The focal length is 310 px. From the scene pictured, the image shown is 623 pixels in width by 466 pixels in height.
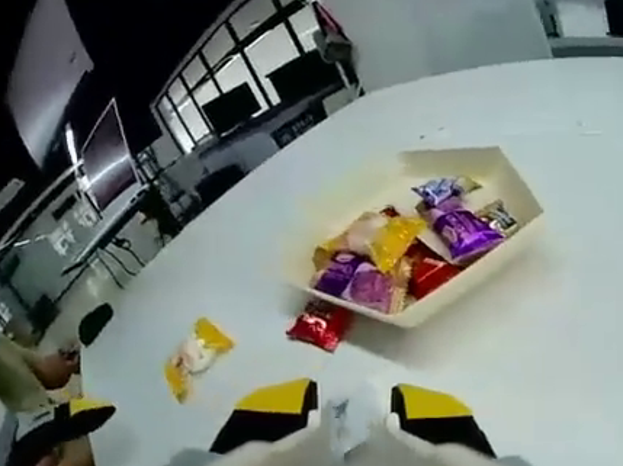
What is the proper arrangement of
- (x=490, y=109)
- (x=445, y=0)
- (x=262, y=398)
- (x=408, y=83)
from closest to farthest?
(x=262, y=398) → (x=490, y=109) → (x=408, y=83) → (x=445, y=0)

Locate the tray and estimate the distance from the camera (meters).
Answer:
[514, 196], 0.188 meters

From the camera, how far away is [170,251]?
22.77 inches

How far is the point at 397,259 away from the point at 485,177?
5.28 inches

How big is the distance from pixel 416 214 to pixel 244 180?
0.55m

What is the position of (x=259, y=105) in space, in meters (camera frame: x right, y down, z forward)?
(-0.550, -1.281, 2.876)

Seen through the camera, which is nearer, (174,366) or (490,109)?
(174,366)

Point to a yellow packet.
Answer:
[196,353]

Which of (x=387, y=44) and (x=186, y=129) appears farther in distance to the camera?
(x=186, y=129)

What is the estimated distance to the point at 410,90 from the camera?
30.63 inches

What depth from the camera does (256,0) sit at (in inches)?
121.67

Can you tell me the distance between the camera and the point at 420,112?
0.55 meters

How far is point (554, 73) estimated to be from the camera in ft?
1.50

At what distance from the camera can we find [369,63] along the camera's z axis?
230.1 centimetres

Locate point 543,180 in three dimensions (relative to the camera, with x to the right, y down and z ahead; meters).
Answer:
(0.208, -0.051, 0.217)

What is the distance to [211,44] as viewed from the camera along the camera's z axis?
395.0 centimetres

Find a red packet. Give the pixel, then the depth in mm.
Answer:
[321, 325], 203 mm

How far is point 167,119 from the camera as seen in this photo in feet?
17.10

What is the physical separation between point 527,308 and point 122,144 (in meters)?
0.80

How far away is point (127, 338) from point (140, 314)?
51mm
